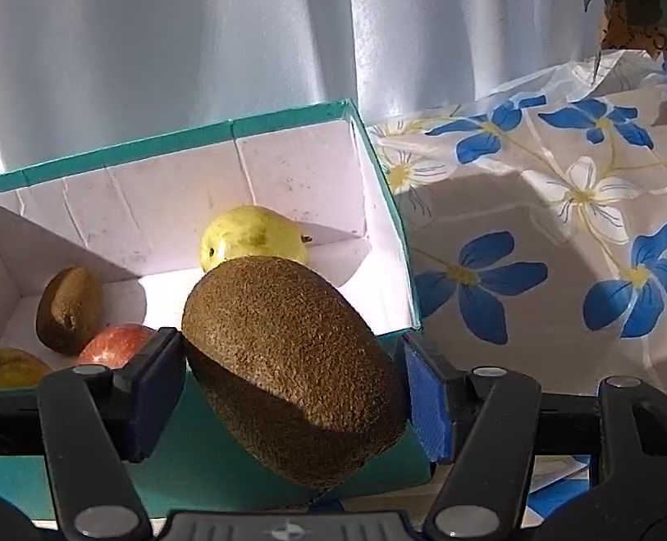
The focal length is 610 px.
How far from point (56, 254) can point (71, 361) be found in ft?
0.297

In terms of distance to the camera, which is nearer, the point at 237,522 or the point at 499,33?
the point at 237,522

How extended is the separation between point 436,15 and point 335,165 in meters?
0.214

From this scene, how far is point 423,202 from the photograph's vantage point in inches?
18.04

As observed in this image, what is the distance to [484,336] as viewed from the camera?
34.9 cm

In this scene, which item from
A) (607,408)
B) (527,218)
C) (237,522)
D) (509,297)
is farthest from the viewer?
(527,218)

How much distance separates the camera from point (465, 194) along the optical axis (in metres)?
0.459

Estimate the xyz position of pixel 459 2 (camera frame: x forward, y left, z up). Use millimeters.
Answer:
(506, -118, 237)

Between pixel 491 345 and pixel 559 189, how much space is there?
0.166 m

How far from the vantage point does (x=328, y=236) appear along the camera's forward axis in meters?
0.435

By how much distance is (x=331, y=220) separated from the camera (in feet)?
1.399

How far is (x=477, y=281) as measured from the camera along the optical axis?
0.386 meters

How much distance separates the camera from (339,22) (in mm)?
511

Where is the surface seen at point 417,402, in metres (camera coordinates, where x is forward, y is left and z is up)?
(0.123, -0.017, -0.027)

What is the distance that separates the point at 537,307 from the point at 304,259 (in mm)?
149

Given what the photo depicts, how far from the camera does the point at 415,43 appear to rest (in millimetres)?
525

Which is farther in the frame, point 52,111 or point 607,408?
point 52,111

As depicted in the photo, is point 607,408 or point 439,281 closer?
point 607,408

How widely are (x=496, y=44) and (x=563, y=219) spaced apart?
0.706ft

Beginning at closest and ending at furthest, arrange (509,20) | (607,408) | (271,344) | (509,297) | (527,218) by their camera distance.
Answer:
(607,408) → (271,344) → (509,297) → (527,218) → (509,20)

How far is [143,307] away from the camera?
41.5 cm

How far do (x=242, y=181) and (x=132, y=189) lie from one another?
0.248ft

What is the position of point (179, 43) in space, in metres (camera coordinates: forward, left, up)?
(0.489, 0.132, 0.195)
